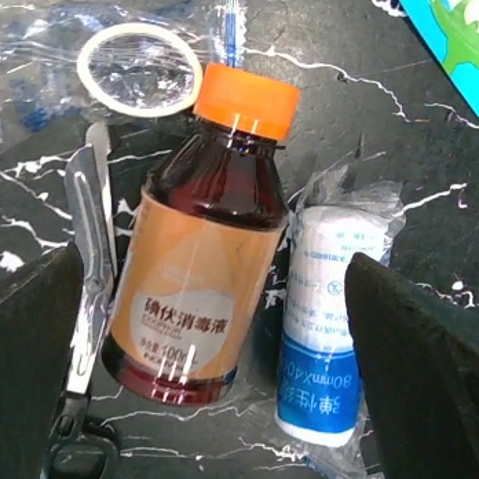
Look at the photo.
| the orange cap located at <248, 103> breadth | 1.5 centimetres |
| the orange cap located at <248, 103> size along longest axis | 2.7 centimetres |
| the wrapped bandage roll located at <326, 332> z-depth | 18.0 centimetres |
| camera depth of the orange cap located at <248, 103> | 14.6 centimetres |
